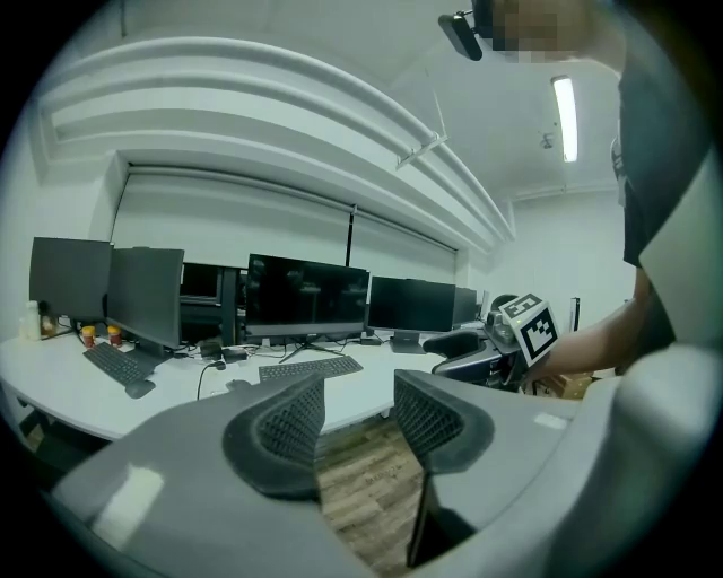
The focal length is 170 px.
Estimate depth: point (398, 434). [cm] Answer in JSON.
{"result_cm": 110.3}
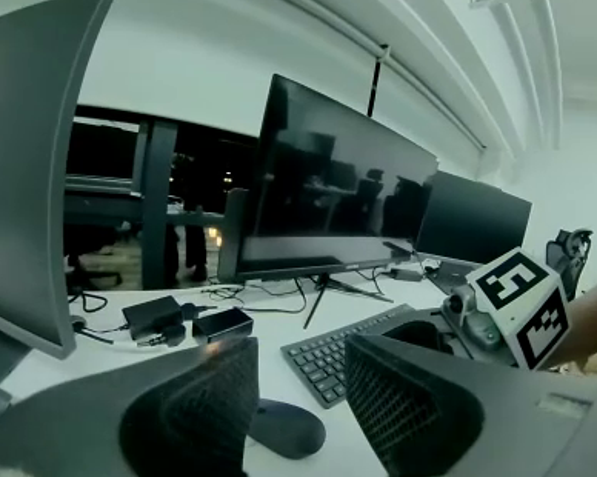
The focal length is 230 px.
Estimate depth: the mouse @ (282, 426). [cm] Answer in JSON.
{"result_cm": 23.7}
